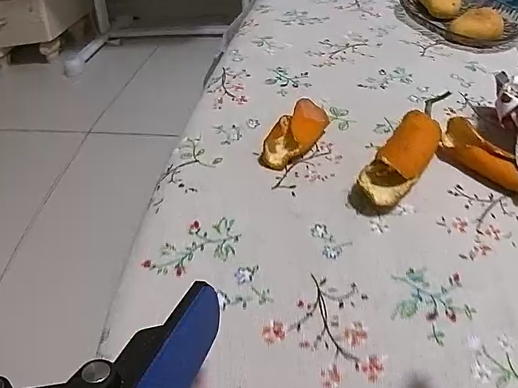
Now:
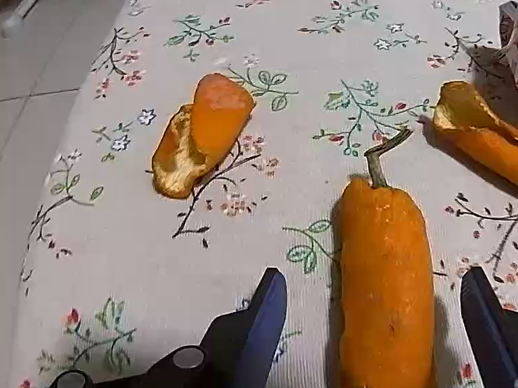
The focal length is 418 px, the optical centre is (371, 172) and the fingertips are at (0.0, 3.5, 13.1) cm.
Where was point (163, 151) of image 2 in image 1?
[271, 138]
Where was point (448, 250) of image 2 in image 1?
[447, 212]
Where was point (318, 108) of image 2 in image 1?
[369, 131]
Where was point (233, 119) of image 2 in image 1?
[316, 128]
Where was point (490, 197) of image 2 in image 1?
[479, 189]
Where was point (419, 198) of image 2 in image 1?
[429, 183]
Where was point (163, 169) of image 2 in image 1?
[269, 149]
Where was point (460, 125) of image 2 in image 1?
[458, 144]
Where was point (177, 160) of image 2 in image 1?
[276, 148]
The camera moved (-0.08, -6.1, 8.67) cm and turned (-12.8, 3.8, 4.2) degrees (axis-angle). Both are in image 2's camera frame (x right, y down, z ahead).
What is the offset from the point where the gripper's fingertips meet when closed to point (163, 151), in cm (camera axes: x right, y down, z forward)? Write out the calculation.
Match in image 1: (271, 138)
Lens distortion: large, but it mostly cancels out here
Corrected for the turn = (271, 138) rotated by (12.8, -3.8, -4.2) degrees = (230, 48)
Parallax in y = 48 - 151 = -103 px
Pixels from centre = 48 - 172 = -124 px
Depth = (focal length * move down - pixels from centre * move ahead) / parallax = (418 * (-6.1) - (-124) * 8.67) / (-103) = (-2549.8 - (-1075.08)) / (-103) = -1474.72 / (-103) = 14.3 cm
Right of the camera: about -7.8 cm
Down from the camera: about -0.8 cm
Offset = (right, down, depth) - fingertips = (-7.8, -0.8, 14.3) - (0.0, 3.5, 13.1) = (-7.8, -4.3, 1.2) cm
Between the fingers? no
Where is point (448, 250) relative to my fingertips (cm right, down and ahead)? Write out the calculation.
Match in image 1: (447, 212)
Lens distortion: small
Corrected for the turn = (447, 212) rotated by (12.8, -3.8, -4.2) degrees = (418, 114)
Parallax in y = 114 - 250 = -136 px
Pixels from centre = 114 - 172 = -58 px
Depth = (focal length * move down - pixels from centre * move ahead) / parallax = (418 * (-6.1) - (-58) * 8.67) / (-136) = (-2549.8 - (-502.86)) / (-136) = -2046.94 / (-136) = 15.1 cm
Right of the camera = (x - centre x) * depth / focal length = (448 - 371) * 15.1 / 418 = 2.8 cm
Down from the camera = (y - centre y) * depth / focal length = (250 - 172) * 15.1 / 418 = 2.8 cm
Offset = (right, down, depth) - fingertips = (2.8, 2.8, 15.1) - (0.0, 3.5, 13.1) = (2.8, -0.7, 2.0) cm
Between the fingers? no
